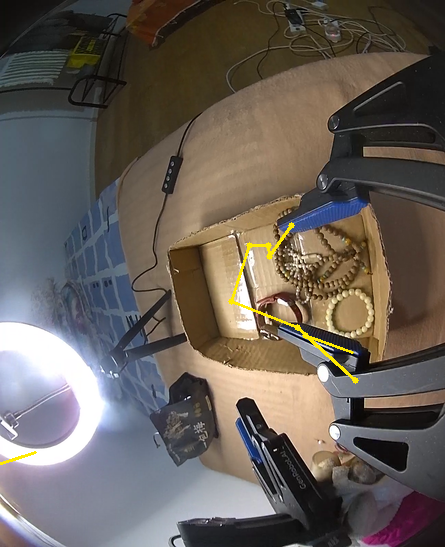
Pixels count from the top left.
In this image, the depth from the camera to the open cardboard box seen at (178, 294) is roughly 29.9 centimeters.
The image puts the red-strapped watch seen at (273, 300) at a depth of 25.1 centimeters.
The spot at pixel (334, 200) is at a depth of 7.1 centimeters.
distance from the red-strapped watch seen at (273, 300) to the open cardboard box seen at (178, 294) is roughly 13.6 centimeters
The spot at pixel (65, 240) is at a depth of 104.1 centimeters.
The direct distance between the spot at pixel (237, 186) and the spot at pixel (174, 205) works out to 13.3 centimeters.
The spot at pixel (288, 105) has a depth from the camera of 19.4 centimeters.
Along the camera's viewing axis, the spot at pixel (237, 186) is 26.8 centimeters out.
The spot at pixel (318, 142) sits 19.0 centimeters from the camera.
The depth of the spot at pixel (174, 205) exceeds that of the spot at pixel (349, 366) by 28.2 centimeters.
